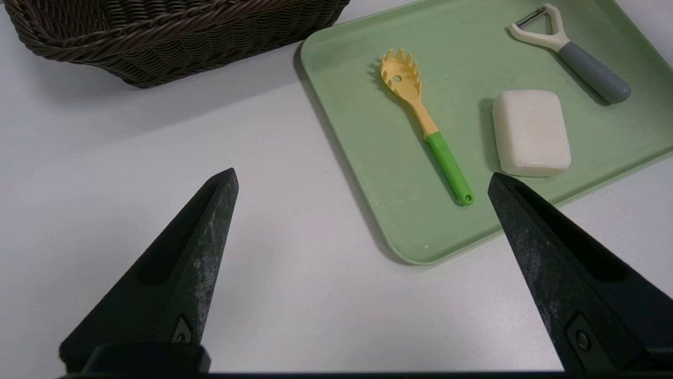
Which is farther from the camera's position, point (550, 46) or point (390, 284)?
point (550, 46)

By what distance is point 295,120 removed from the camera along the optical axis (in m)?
0.34

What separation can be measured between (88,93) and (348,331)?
341 millimetres

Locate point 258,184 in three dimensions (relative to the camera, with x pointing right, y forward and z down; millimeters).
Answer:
(-73, 317, -7)

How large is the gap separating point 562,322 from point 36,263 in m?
0.37

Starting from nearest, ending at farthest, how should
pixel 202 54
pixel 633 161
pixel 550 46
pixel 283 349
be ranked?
pixel 283 349 < pixel 202 54 < pixel 633 161 < pixel 550 46

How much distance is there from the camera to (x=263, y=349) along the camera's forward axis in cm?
27.4

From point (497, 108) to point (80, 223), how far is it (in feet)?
1.32

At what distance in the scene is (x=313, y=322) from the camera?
283mm

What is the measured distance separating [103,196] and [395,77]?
0.30 meters

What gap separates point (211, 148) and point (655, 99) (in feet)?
1.56

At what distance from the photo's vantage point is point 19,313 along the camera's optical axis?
27.3 cm

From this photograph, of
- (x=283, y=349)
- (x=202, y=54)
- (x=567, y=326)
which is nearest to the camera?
(x=567, y=326)

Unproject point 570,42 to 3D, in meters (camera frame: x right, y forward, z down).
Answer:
(0.258, 0.369, -0.164)

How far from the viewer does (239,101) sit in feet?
1.13

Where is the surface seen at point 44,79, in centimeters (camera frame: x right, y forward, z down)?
(-29.6, 34.0, -11.4)

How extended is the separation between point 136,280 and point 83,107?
0.35 m

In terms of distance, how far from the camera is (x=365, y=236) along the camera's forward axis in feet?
1.01

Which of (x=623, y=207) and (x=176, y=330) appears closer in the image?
(x=176, y=330)

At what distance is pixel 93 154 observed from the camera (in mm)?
318

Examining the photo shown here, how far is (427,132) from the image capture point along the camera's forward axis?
32.6 cm

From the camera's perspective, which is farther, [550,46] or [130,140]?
[550,46]

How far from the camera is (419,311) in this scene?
0.29 m
